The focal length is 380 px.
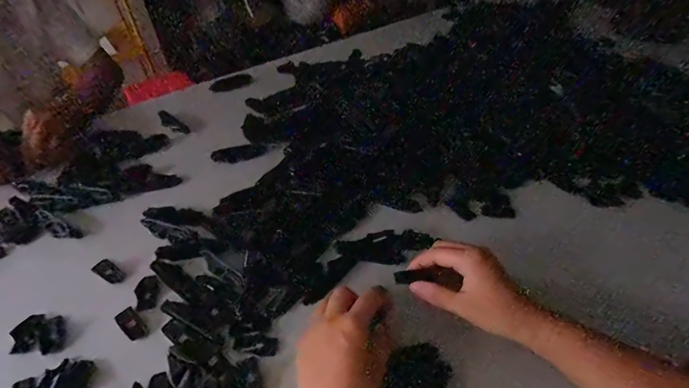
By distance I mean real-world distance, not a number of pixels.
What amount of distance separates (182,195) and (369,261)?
0.913 ft

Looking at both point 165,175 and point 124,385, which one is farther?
point 165,175

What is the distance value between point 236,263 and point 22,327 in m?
0.221

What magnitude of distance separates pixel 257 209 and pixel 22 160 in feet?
1.184

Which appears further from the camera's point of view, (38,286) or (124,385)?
(38,286)

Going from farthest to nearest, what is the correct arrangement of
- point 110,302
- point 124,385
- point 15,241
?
point 15,241, point 110,302, point 124,385

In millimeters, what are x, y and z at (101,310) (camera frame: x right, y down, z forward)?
(-258, 124, 407)

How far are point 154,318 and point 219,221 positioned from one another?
130 millimetres

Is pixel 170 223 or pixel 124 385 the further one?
pixel 170 223

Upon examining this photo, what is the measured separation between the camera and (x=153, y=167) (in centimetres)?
56.4

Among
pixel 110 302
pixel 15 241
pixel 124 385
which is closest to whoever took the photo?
pixel 124 385

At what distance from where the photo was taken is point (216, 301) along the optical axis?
0.401 m

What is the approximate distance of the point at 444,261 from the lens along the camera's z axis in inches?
14.64

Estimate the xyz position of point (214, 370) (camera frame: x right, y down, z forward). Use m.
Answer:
(-0.120, 0.164, 0.356)

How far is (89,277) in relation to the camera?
43.7 cm

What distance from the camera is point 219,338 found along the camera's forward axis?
37.4 centimetres

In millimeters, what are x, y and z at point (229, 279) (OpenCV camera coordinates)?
(-126, 94, 419)

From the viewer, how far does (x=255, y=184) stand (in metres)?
0.524

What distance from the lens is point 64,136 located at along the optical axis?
57.3 centimetres

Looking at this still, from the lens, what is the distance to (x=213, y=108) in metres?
0.662

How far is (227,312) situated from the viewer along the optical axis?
39.1 cm

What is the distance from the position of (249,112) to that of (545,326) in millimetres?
528

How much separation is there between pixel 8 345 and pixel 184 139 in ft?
1.112
